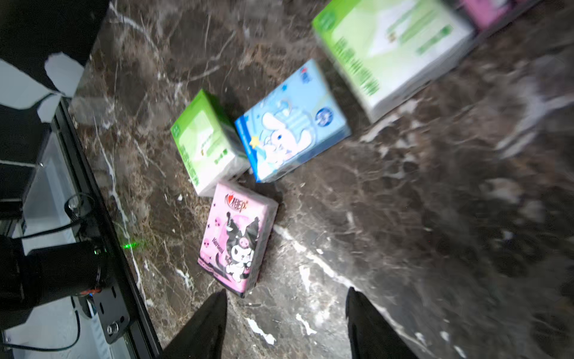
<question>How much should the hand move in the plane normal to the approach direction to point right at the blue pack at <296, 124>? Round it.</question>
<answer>right by 0.01m, then up by 0.06m</answer>
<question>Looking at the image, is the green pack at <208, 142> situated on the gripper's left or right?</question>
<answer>left</answer>
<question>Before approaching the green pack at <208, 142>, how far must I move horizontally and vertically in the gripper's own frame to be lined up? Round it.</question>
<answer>left by 0.06m, then up by 0.04m</answer>
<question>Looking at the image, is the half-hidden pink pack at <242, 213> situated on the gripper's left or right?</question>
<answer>left</answer>
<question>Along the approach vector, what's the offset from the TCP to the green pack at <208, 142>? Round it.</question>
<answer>roughly 0.10m</answer>
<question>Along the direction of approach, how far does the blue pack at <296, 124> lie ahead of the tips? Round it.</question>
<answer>roughly 0.07m</answer>
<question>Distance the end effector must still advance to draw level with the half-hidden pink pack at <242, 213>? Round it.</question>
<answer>roughly 0.06m</answer>
